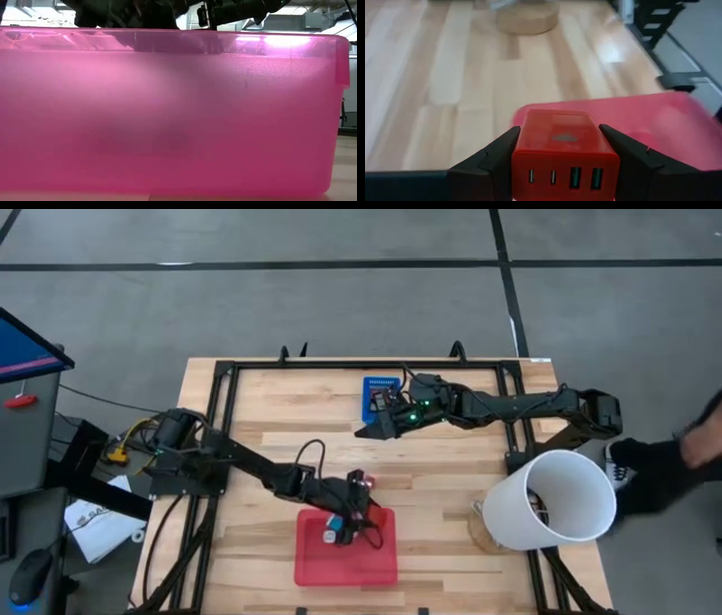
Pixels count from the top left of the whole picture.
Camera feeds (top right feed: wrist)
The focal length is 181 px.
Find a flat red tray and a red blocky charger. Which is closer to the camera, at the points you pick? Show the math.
Flat red tray: at (655, 125), depth ≈ 22.0 cm
Red blocky charger: at (565, 146), depth ≈ 7.3 cm
Compare the depths: 7.3 < 22.0
Closer: red blocky charger
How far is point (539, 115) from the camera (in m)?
0.107
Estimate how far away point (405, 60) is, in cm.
26.7
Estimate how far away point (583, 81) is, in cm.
27.8
